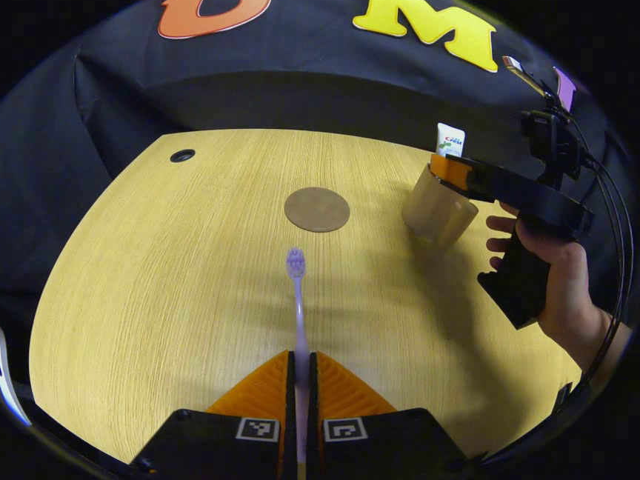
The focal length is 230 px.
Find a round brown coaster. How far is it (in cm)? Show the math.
Location: (317, 209)
Opposite edges: (284, 209), (350, 209)
Size in the image = 350 - 284 = 66 px
True size ≈ 9.0 cm
Depth = focal length × true size / size in the image = 230 × 9.0 / 66 = 31.4 cm
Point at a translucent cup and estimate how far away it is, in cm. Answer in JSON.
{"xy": [435, 211], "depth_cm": 26.1}
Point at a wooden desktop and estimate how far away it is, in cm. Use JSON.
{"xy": [145, 285], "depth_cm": 21.2}
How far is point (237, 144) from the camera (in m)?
0.400
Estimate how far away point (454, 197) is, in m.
0.230
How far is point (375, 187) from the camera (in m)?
0.354
